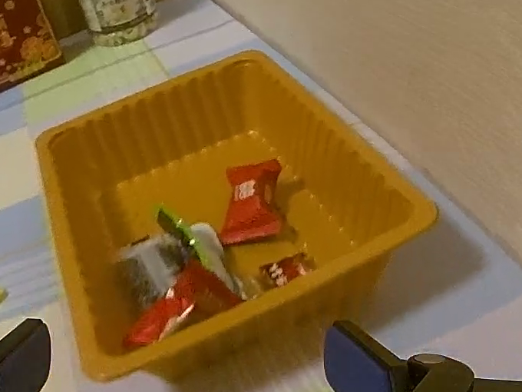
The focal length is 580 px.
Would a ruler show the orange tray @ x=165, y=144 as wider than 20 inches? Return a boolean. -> false
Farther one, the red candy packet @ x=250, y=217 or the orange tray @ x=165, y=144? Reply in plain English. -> Of the red candy packet @ x=250, y=217 and the orange tray @ x=165, y=144, the one with the larger depth is the orange tray.
